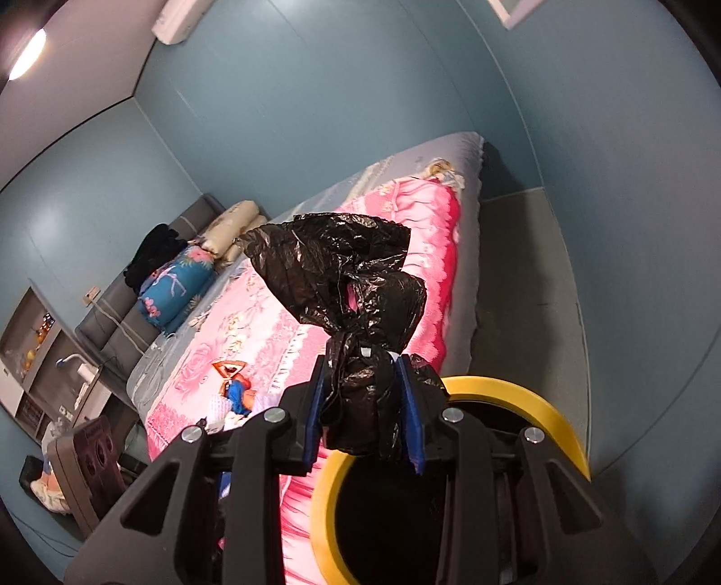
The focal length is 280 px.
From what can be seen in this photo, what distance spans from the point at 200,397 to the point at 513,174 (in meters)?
1.799

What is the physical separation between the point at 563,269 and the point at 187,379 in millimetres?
1505

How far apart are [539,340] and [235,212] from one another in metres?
2.183

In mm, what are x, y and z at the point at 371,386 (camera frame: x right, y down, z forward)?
(4, 36, 101)

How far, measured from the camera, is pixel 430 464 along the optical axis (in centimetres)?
6.2

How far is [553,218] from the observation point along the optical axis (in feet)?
3.503

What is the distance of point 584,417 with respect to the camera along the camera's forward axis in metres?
0.502

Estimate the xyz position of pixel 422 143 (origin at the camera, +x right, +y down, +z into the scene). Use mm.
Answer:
(342, -858, 1404)

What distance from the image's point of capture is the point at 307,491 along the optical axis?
31.8 cm

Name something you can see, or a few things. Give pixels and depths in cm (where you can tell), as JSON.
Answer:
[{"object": "knotted black plastic bag", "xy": [342, 274], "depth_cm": 12.3}, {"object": "blue quilt", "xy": [176, 287], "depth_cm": 149.3}, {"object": "dark chair", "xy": [90, 455]}]

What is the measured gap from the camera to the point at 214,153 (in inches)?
76.39

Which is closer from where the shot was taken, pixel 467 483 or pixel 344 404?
pixel 467 483

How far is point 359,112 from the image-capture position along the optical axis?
1387mm

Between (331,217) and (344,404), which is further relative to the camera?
(331,217)

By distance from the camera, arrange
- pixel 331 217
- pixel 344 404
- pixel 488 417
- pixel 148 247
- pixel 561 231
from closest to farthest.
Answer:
1. pixel 344 404
2. pixel 331 217
3. pixel 488 417
4. pixel 561 231
5. pixel 148 247

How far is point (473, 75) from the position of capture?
991mm

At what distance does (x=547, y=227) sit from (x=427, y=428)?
134.3 centimetres

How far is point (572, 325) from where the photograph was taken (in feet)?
2.311
